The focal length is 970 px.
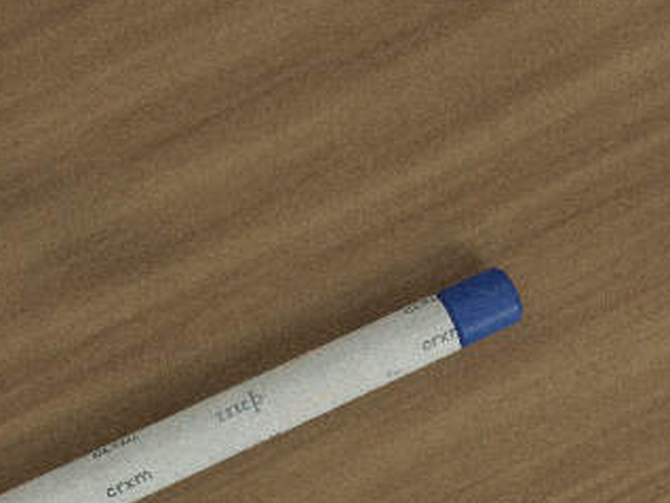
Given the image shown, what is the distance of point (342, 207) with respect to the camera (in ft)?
0.57

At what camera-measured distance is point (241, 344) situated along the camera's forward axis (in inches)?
6.92

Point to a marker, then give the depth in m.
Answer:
[215,428], 0.168 m

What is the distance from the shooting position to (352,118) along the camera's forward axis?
0.17m

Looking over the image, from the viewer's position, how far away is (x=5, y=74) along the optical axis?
0.502 ft

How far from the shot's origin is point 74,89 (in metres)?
0.16

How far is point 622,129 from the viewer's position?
182mm
